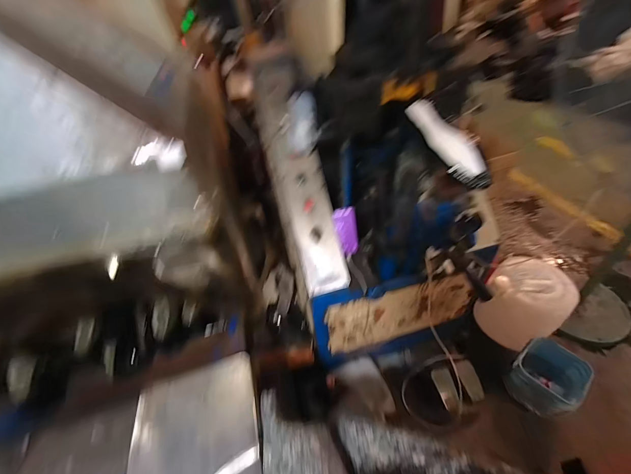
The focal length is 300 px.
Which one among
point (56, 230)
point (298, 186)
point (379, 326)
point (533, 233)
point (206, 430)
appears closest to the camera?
point (56, 230)

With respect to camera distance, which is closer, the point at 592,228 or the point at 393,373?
the point at 393,373

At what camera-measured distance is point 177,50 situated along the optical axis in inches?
29.87

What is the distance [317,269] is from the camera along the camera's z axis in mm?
894

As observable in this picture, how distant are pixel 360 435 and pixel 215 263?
17.51 inches

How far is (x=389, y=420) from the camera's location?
3.507 ft

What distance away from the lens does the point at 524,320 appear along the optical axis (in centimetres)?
123.3

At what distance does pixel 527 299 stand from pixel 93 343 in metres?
1.51

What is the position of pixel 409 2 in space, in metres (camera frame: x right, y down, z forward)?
(0.199, -0.495, 0.625)

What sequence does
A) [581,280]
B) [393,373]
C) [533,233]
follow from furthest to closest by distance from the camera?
[533,233], [581,280], [393,373]

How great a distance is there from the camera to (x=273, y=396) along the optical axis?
576 mm

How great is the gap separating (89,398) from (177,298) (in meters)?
0.26

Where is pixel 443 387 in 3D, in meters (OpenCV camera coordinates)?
(0.505, 0.596, 1.167)

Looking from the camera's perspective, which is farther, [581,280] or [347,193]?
[581,280]

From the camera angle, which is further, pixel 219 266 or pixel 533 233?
pixel 533 233

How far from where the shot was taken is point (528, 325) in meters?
1.23

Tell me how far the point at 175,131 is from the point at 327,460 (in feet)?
1.88

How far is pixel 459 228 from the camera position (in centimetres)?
65.4

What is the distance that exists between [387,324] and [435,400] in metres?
0.38

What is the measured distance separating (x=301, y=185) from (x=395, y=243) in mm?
369

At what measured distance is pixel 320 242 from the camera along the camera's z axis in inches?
35.85

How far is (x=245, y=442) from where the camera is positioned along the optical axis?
51.4 centimetres

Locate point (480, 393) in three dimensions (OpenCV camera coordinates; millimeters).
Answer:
(641, 609, 1150)
